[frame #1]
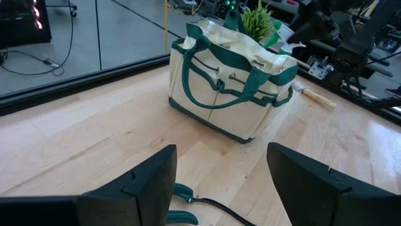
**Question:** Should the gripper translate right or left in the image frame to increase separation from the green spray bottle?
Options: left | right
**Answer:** left

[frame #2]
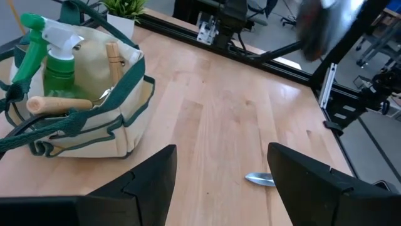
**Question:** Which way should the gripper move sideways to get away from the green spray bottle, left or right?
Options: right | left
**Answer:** right

